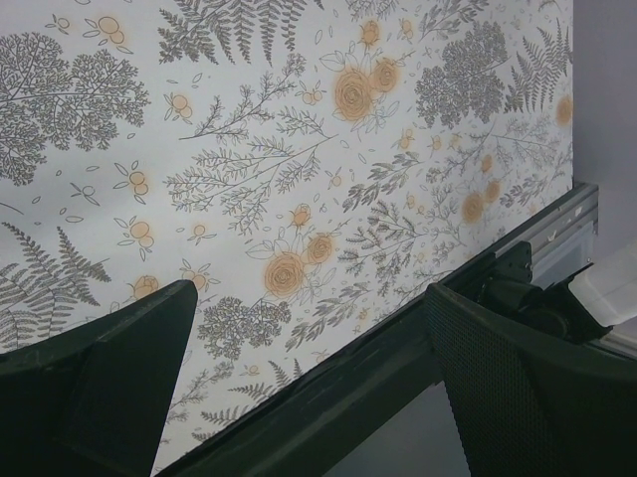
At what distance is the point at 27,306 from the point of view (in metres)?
0.250

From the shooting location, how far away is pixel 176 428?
1.067 feet

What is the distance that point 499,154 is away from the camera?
475 millimetres

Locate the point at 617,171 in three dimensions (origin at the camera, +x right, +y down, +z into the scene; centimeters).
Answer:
(46.5, -10.7, 58.4)

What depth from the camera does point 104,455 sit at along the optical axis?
8.6 cm

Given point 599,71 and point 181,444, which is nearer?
point 181,444

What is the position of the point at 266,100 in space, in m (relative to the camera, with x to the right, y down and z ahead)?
(-0.035, -0.111, 0.305)

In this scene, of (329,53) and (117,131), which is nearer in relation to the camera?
(117,131)

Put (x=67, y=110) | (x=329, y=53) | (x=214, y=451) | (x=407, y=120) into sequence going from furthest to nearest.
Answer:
(x=407, y=120), (x=214, y=451), (x=329, y=53), (x=67, y=110)

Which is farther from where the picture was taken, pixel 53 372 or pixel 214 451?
pixel 214 451

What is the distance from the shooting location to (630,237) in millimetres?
617

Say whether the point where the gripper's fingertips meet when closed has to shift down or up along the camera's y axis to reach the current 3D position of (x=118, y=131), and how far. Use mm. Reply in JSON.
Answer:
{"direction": "up", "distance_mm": 91}

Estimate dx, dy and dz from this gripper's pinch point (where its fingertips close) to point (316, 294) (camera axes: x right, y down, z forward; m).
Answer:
(0.006, 0.032, 0.223)

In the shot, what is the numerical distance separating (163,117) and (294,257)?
15.6 centimetres

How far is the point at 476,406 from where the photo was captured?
10.2 cm

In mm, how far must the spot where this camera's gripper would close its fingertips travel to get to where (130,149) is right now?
184

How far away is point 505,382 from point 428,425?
510mm

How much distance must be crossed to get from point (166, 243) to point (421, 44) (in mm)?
300

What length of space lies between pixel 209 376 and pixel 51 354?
272 mm

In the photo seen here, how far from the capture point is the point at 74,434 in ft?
0.247

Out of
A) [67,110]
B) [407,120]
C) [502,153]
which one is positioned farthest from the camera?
[502,153]

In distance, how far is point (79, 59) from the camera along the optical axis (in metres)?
0.237

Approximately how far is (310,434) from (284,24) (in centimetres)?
38.3

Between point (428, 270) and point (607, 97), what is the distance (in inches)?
14.91

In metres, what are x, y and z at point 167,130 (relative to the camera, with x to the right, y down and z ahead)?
(-0.100, -0.078, 0.272)

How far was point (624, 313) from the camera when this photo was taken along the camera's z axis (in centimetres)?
36.3

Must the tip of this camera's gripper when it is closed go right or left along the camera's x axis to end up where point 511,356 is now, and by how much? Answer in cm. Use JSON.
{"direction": "right", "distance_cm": 4.5}
